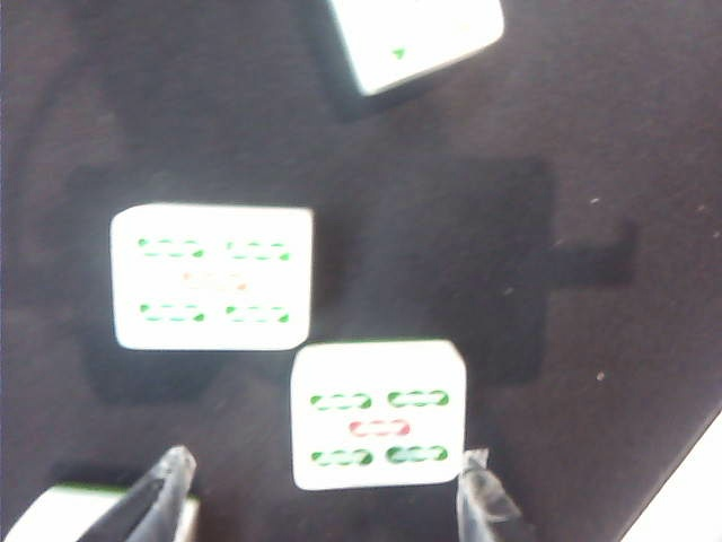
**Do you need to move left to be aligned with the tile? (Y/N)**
N

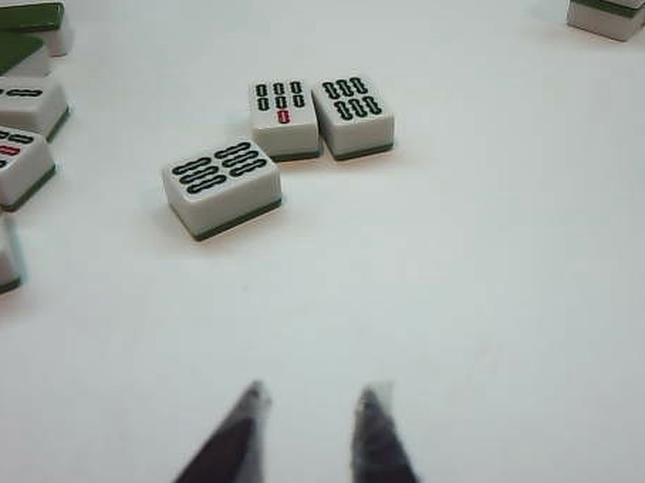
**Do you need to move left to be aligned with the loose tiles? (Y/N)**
Y

